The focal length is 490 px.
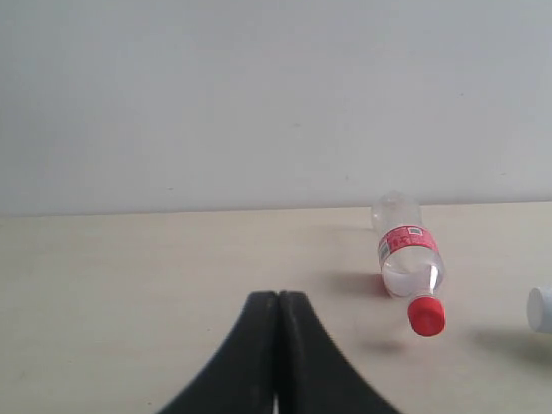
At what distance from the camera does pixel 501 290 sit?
0.532m

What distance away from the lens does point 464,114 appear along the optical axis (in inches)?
27.15

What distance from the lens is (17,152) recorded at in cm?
64.6

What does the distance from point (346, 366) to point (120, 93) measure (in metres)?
0.600

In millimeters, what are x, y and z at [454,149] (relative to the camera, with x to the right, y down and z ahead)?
(259, -84, 717)

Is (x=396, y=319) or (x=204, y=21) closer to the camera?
(x=396, y=319)

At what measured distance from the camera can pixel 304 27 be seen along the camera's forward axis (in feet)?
1.990

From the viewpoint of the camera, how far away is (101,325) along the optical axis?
0.468 m

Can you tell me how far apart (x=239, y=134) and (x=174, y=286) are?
0.779ft

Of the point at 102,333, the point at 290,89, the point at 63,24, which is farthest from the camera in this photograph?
the point at 290,89

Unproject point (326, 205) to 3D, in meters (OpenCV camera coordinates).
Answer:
(0.075, -0.002, 0.739)

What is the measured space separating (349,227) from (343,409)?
599mm

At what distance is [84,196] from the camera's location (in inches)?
27.02

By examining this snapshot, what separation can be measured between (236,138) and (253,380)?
60.4 cm

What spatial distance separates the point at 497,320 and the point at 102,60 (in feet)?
1.721

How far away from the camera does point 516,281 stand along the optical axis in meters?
0.550

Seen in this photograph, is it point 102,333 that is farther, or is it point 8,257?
point 8,257

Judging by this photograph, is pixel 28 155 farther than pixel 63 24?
Yes

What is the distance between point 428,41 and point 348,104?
0.414 feet

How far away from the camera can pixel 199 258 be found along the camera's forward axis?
582 mm

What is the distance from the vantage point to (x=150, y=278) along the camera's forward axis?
0.542m

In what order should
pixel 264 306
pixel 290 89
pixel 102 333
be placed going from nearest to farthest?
pixel 264 306
pixel 102 333
pixel 290 89

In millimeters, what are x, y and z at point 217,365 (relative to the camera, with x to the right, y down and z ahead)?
(-10, 26, 83)
